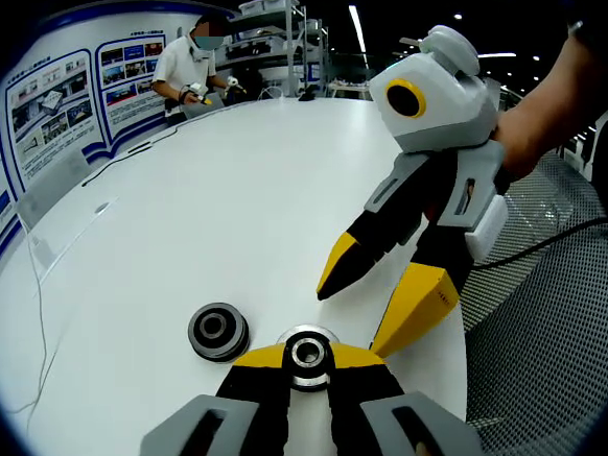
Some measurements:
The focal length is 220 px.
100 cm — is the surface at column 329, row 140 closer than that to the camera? yes
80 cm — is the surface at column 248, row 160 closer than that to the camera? yes
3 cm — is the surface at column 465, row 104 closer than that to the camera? no
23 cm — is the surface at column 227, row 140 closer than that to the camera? no
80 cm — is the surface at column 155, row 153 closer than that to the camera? yes
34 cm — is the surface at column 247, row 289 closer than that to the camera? yes
